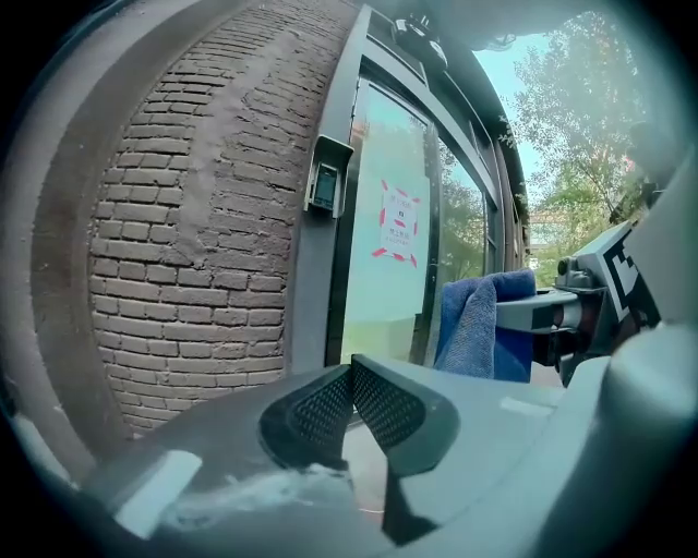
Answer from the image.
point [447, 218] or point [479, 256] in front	point [447, 218]
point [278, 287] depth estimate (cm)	58
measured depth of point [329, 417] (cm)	8
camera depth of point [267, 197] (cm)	53
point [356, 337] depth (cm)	87
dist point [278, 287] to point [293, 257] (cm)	14
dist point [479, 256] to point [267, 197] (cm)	241
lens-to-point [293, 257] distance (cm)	53
